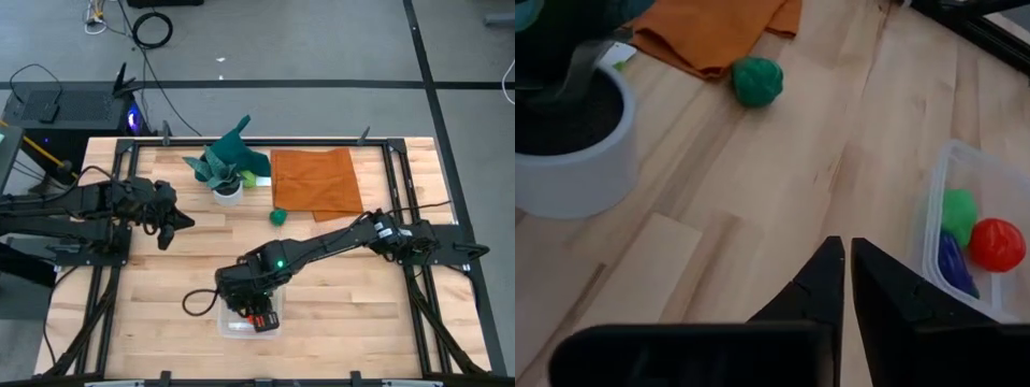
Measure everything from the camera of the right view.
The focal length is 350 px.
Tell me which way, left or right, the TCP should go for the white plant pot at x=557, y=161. Left!
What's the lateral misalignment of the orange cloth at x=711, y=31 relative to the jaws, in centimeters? 12.6 centimeters to the left, more or less.
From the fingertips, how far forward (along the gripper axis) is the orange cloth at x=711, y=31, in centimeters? Looks like 32.5 centimeters.
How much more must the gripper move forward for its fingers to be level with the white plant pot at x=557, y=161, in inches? Around 3.6 inches to go.
